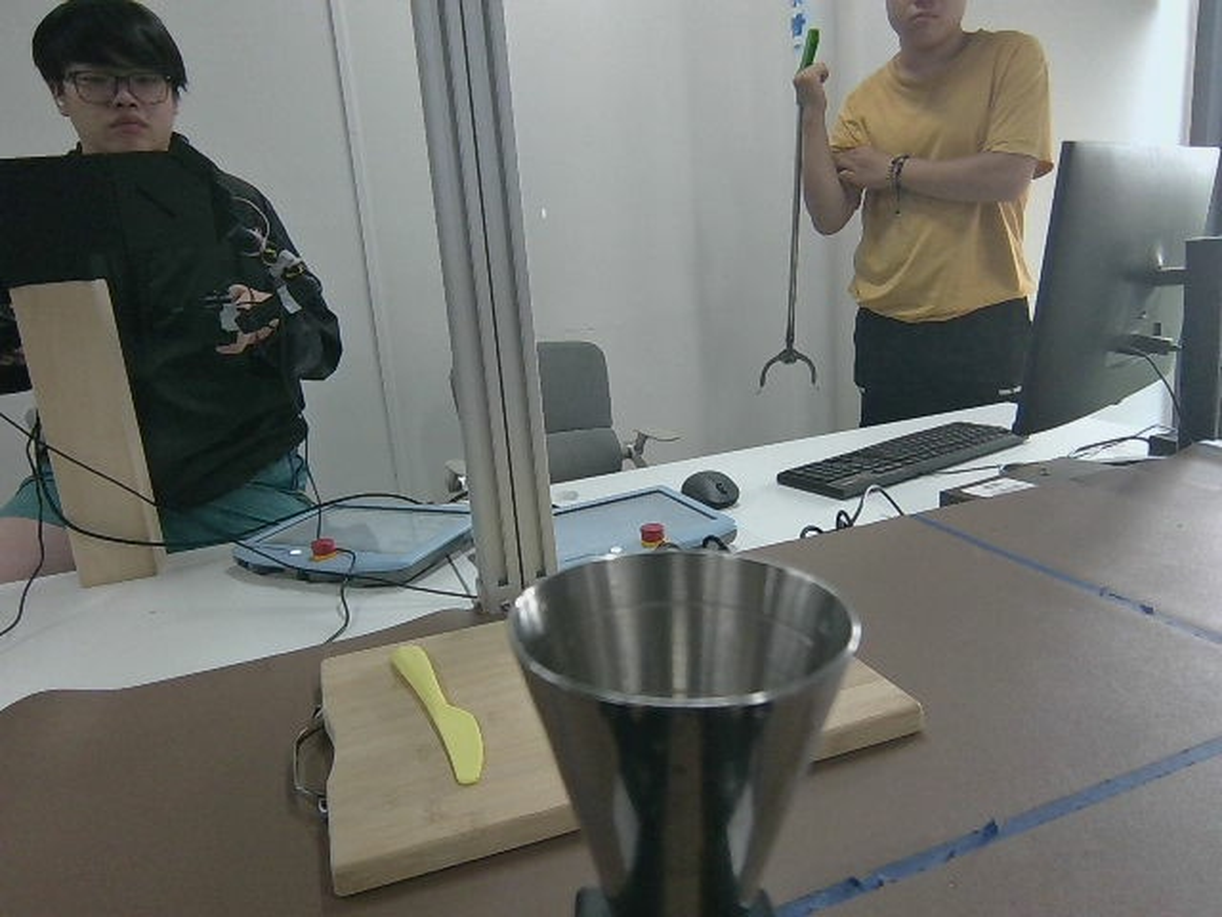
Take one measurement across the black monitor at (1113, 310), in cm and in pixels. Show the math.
Actual span ~ 31.0 cm
Edge pixels: (1096, 410), (1141, 146)
Span in the image = sqrt((1141 - 1096)**2 + (410 - 146)**2) = 268 px
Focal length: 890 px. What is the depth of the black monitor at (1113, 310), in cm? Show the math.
Distance from the camera = focal length * actual span / span in the image = 890 * 31.0 / 268 = 102.9 cm
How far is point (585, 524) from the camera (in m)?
1.17
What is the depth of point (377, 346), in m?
2.50
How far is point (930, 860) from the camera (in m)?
0.41
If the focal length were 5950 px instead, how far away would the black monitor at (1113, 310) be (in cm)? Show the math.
Distance from the camera = focal length * actual span / span in the image = 5950 * 31.0 / 268 = 688.2 cm
